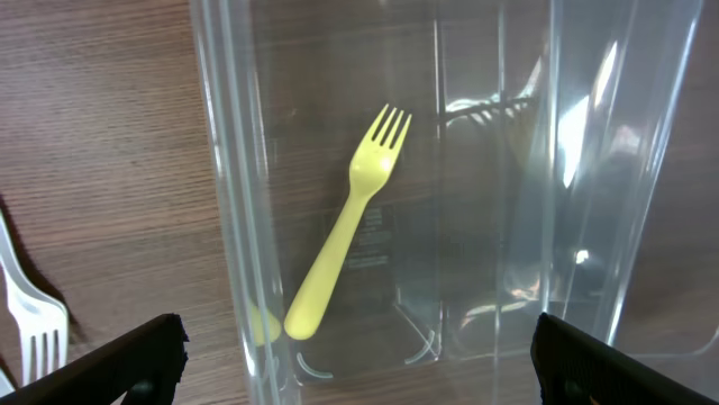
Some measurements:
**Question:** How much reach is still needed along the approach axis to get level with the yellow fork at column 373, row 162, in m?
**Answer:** 0.151 m

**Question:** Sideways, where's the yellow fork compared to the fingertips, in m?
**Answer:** 0.009 m right

